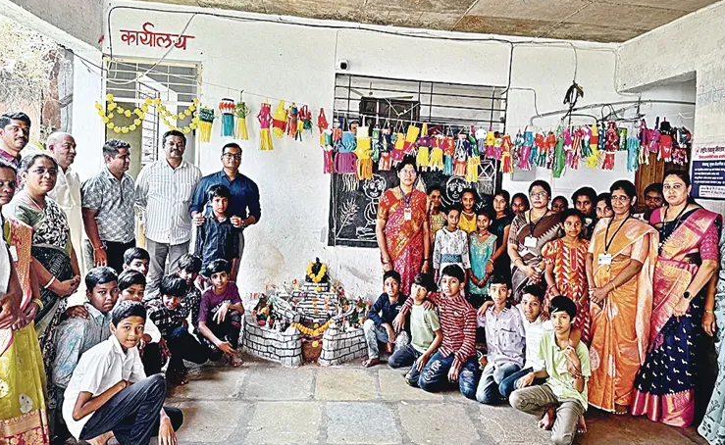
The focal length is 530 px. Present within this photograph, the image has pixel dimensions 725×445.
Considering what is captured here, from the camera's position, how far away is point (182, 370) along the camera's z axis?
3670 mm

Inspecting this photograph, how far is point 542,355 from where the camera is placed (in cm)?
316

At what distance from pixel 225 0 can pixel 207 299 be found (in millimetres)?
2439

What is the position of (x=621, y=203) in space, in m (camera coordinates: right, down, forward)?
(1.67, -0.12, 3.42)

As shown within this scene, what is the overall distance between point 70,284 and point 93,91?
2.42 meters

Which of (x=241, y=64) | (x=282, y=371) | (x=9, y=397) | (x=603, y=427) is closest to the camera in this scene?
(x=9, y=397)

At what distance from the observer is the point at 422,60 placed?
16.1 ft

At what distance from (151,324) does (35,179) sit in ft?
4.09

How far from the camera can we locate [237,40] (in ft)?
15.3

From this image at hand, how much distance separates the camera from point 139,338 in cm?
260

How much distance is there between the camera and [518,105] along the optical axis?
5.06m

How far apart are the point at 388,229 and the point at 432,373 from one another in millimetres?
1261

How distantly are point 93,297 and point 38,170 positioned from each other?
0.71 metres

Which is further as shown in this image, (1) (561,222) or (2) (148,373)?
(1) (561,222)

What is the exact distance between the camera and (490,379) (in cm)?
339

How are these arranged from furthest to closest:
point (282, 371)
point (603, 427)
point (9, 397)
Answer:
point (282, 371) → point (603, 427) → point (9, 397)

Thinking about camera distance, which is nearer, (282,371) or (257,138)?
(282,371)

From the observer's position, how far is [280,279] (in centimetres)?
490

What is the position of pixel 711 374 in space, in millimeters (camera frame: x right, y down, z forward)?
(2326, 1016, 3542)

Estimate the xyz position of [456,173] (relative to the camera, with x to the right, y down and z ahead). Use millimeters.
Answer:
(827, -435, 4665)

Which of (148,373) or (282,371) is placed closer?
(148,373)

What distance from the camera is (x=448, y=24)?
4718 millimetres

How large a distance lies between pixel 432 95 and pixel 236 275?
2.48 meters
